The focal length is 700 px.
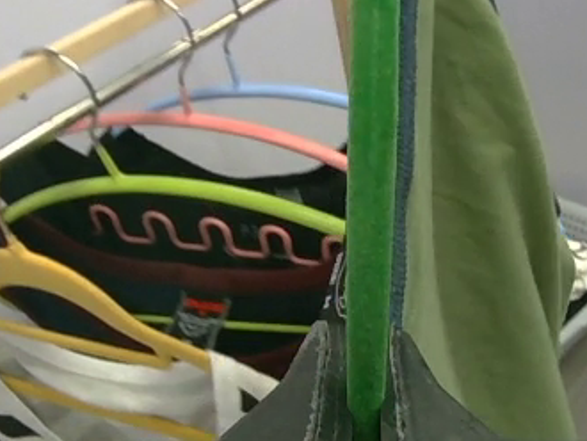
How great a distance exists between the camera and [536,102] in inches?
37.42

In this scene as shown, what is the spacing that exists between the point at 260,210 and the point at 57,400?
190mm

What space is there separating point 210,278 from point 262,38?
459mm

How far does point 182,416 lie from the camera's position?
1.331 feet

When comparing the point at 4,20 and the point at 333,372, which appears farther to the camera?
the point at 4,20

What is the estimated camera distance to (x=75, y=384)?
0.449 meters

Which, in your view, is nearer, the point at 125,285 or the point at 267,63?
the point at 125,285

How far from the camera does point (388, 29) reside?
0.305ft

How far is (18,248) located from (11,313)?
3.98 inches

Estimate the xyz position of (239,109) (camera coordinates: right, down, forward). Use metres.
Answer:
(-0.064, -0.137, 0.884)

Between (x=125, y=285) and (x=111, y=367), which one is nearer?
(x=111, y=367)

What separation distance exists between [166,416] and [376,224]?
34.8 centimetres

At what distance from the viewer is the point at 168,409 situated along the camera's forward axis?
40.8cm

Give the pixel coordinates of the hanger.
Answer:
(372, 178)

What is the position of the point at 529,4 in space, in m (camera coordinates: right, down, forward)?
(0.305, -0.280, 0.885)

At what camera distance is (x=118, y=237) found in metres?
0.564

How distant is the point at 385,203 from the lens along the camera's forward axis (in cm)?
9.6

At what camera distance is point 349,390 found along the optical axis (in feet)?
0.330
